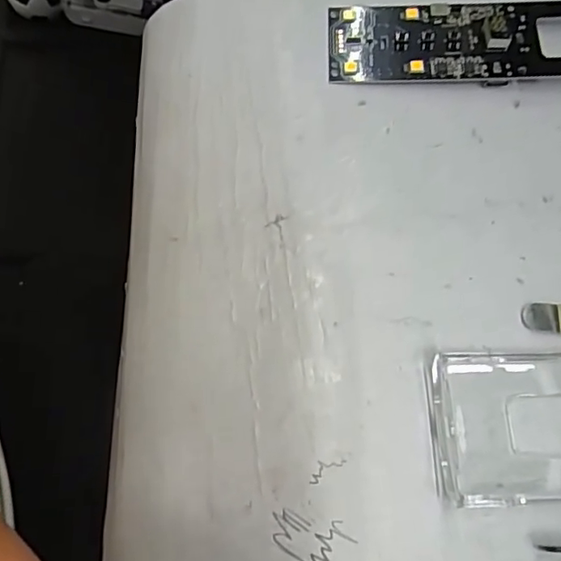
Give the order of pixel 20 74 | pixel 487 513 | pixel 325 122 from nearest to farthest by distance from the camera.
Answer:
1. pixel 487 513
2. pixel 325 122
3. pixel 20 74

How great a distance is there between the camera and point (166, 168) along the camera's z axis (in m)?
0.204

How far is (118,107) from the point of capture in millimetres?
593

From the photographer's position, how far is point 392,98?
0.696 feet

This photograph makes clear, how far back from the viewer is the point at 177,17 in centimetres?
23.7

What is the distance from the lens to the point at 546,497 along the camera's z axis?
0.160 metres

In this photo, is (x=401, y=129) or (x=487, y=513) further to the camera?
(x=401, y=129)

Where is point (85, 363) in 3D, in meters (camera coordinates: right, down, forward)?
(-0.206, 0.088, 0.577)

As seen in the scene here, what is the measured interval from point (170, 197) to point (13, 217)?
54.3 centimetres

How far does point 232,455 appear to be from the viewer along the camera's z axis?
16.1cm

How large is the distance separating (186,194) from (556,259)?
0.131 m

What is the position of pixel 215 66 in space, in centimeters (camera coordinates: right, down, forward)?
(-2.6, -8.7, 22.0)

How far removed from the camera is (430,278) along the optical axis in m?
0.184

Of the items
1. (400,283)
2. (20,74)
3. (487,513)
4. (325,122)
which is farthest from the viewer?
(20,74)

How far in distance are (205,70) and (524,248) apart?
0.141 metres

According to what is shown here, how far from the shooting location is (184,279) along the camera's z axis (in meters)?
0.185

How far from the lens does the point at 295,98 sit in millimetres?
209

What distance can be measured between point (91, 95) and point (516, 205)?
0.522 meters

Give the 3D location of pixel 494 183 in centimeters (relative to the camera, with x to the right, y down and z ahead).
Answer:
(7.7, -3.5, 19.7)

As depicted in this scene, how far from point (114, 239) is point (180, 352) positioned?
53.8cm

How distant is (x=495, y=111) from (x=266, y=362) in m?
0.133

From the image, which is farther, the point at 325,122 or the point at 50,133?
the point at 50,133
